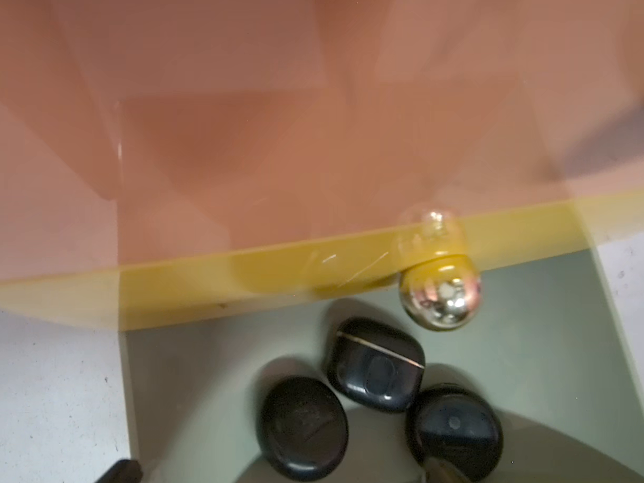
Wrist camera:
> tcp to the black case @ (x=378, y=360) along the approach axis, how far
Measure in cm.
9.8
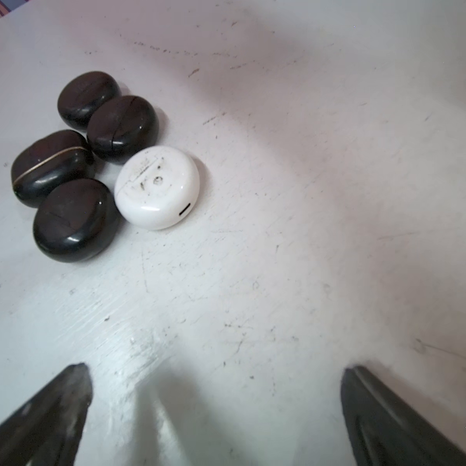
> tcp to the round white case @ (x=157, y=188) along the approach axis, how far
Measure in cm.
7.1
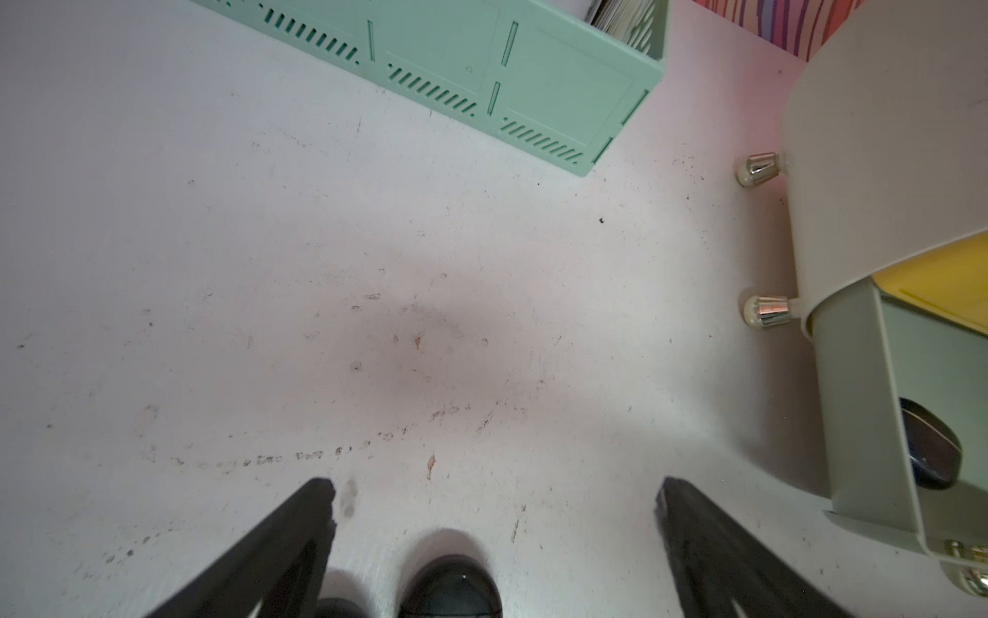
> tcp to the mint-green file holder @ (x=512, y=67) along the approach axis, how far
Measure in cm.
17.5
